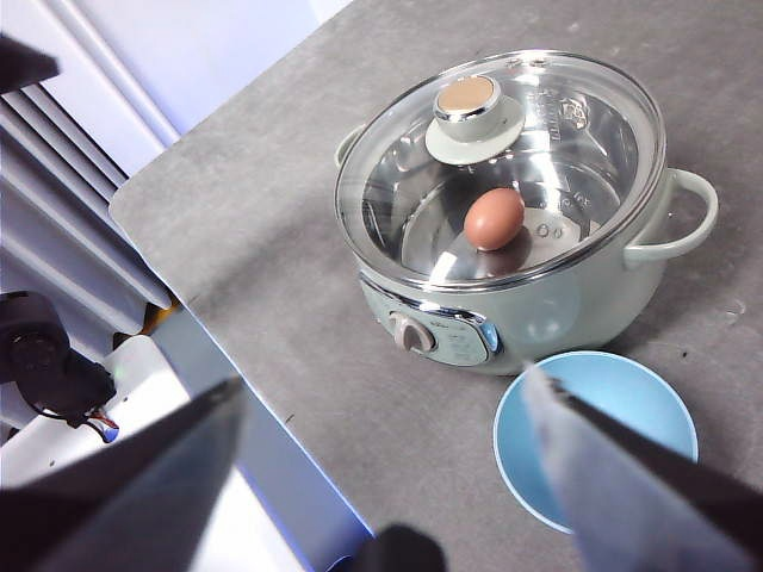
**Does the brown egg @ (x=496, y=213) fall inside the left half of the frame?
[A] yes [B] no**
B

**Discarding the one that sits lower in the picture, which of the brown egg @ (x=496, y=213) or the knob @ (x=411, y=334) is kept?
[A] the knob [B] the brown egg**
B

